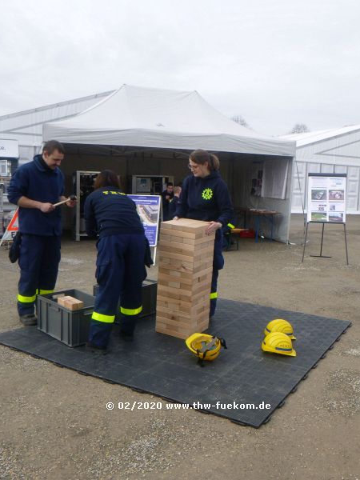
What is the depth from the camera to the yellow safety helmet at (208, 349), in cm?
400.4
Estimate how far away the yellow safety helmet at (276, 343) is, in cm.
425.4
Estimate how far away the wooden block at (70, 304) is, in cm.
437.1
